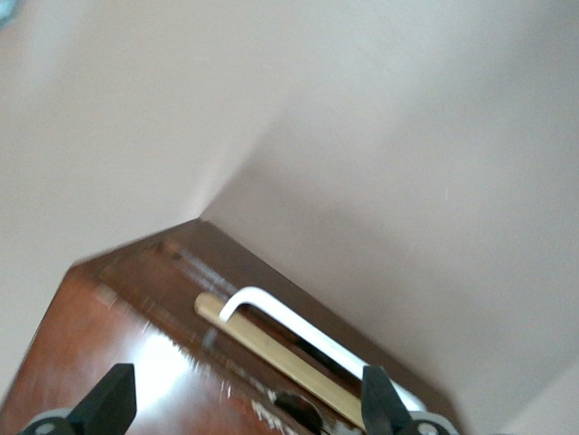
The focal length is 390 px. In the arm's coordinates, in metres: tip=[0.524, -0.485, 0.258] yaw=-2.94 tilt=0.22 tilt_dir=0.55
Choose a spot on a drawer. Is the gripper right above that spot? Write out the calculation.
Drawer: at (200, 415)
Where the gripper would land: (314, 258)
Gap right in the picture ~ -0.048 m
Gap up in the picture ~ -0.055 m
Picture right, in the arm's axes = (cos(yaw), sin(yaw)) = (cos(-2.94), sin(-2.94)) = (-0.980, -0.200)
Picture up, in the arm's axes = (-sin(yaw), cos(yaw)) = (0.200, -0.980)
Move = gap right * picture right + gap up * picture up = -0.048 * (-0.980, -0.200) + (-0.055) * (0.200, -0.980) = (0.036, 0.064) m
Goal = tip + move = (0.524, -0.485) + (0.036, 0.064) = (0.560, -0.421) m
Distance to move = sqrt(0.036**2 + 0.064**2) = 0.073 m
Lined up (within 0.02 m)? 0.073 >= 0.02, so no
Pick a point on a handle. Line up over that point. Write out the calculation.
Handle: at (299, 321)
Where the gripper would land: (314, 258)
Gap right in the picture ~ 0.005 m, after correcting for the viewing angle (in raw pixels, the point is left of the landing spot)
Gap up in the picture ~ -0.013 m
Picture right, in the arm's axes = (cos(yaw), sin(yaw)) = (cos(-2.94), sin(-2.94)) = (-0.980, -0.200)
Picture up, in the arm's axes = (-sin(yaw), cos(yaw)) = (0.200, -0.980)
Move = gap right * picture right + gap up * picture up = 0.005 * (-0.980, -0.200) + (-0.013) * (0.200, -0.980) = (-0.007, 0.012) m
Goal = tip + move = (0.524, -0.485) + (-0.007, 0.012) = (0.517, -0.473) m
Distance to move = sqrt((-0.007)**2 + 0.012**2) = 0.014 m
Lined up before the move (within 0.02 m)? 0.014 < 0.02, so yes
